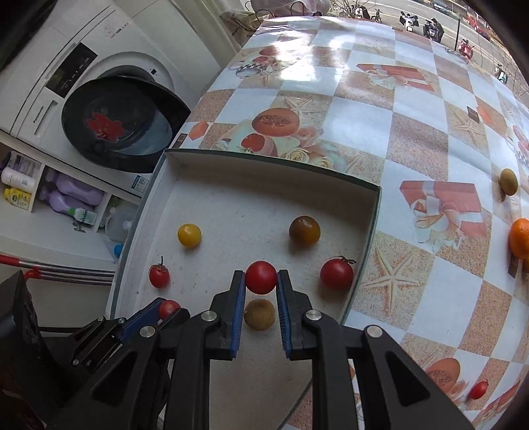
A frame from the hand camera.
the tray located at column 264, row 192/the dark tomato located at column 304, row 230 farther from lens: tray
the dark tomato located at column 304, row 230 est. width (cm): 2.2
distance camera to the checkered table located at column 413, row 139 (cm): 13.8
